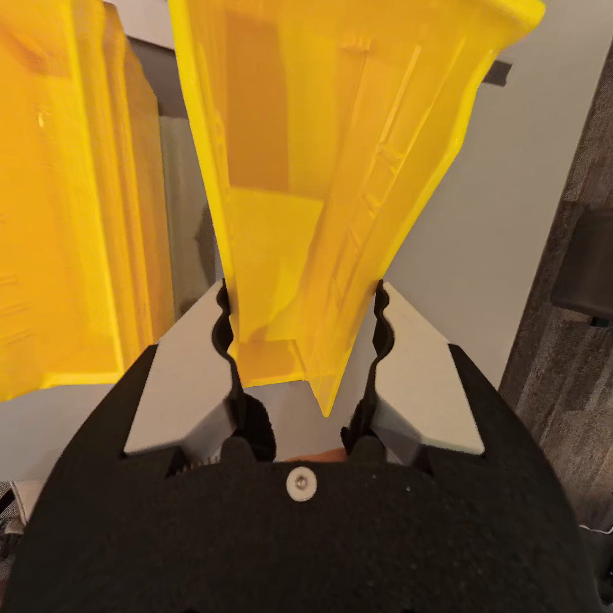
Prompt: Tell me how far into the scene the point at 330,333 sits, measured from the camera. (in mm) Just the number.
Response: 209

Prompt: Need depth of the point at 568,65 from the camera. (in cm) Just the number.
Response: 32.6

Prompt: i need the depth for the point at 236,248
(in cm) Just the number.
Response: 21.3

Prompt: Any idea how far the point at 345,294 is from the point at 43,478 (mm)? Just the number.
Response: 513

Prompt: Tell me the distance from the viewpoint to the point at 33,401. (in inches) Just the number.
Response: 13.3

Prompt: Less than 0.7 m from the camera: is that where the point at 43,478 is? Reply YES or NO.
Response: YES

